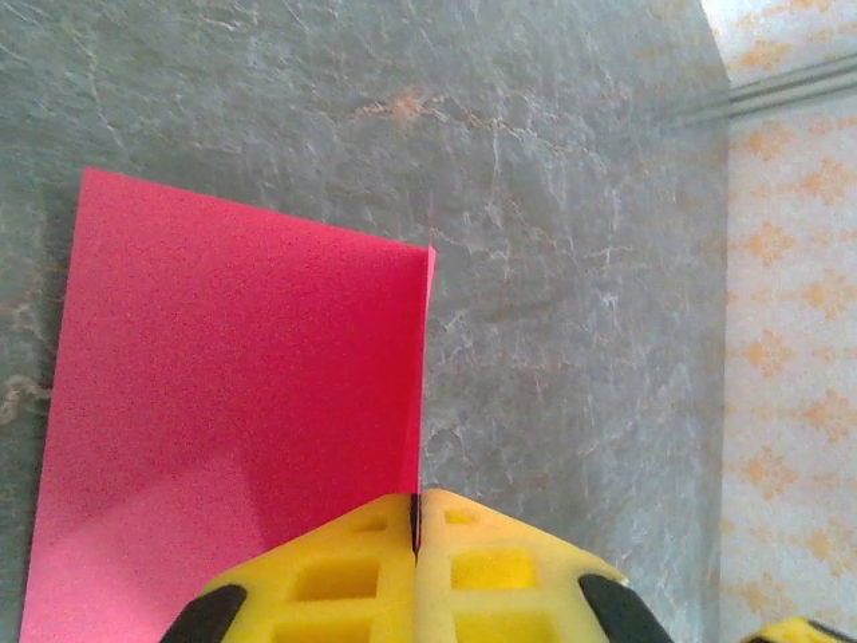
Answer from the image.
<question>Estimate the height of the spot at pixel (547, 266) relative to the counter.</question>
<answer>About 0 millimeters</answer>
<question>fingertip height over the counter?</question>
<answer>About 72 millimeters</answer>
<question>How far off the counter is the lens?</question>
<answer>About 133 millimeters</answer>
